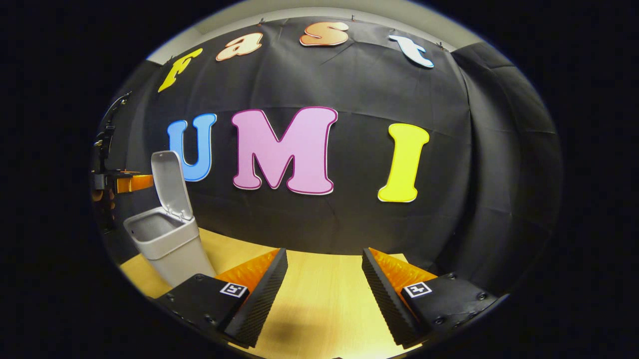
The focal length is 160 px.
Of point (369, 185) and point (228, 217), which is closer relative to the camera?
point (369, 185)

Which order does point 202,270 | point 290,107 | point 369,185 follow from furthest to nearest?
point 369,185 > point 290,107 > point 202,270

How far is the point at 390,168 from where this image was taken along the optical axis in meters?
0.479

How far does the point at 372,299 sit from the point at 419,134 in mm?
634

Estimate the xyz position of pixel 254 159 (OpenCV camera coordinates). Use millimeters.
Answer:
(-220, -94, 489)

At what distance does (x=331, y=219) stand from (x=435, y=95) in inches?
26.66

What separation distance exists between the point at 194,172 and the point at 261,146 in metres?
0.343

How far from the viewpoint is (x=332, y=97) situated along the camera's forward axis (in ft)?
1.394

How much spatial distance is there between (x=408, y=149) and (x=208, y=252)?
90.6cm

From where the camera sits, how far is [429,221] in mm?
531

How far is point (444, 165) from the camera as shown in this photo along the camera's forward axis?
0.467 meters

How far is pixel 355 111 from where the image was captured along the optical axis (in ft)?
1.423

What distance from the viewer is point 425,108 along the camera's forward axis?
417mm

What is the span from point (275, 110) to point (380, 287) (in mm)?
530

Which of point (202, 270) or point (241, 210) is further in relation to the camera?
point (241, 210)

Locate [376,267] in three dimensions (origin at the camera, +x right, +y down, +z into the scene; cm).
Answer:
(4.3, 7.3, 10.3)

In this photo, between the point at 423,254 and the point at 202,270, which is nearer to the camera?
the point at 202,270

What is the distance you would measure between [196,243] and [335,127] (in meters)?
0.533

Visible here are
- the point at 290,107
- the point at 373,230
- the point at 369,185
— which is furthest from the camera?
the point at 373,230

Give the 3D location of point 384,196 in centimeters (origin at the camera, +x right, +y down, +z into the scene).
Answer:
(21.6, 4.6, 50.7)

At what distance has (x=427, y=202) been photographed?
50.8 centimetres

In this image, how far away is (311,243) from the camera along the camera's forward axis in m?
0.595

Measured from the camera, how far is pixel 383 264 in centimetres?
10.6
